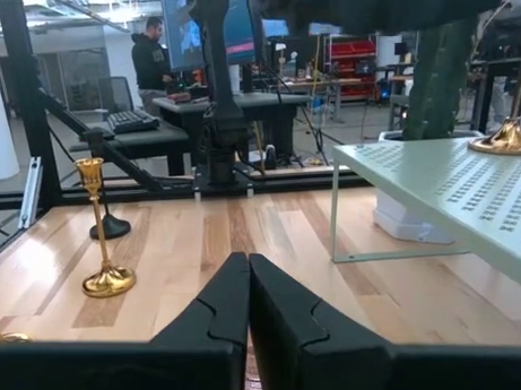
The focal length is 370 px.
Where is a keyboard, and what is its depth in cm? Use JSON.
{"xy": [128, 122], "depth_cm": 125.2}
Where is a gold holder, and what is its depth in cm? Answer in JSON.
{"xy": [113, 280], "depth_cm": 45.4}
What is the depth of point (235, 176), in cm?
77.3
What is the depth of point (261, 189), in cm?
75.8
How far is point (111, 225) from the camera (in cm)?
62.0
